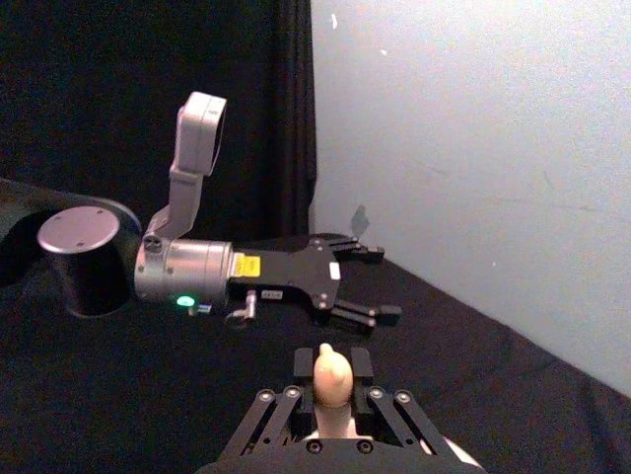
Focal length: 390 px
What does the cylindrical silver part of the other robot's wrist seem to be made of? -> Metal
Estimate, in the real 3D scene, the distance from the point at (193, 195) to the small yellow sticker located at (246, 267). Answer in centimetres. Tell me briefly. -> Looks like 8.9 cm.
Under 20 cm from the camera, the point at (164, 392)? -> no
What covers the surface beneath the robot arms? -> Black cloth
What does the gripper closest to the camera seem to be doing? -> Holding a rounded, tan object
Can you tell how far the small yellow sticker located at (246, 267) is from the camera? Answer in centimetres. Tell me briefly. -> Maybe 34.1 cm.
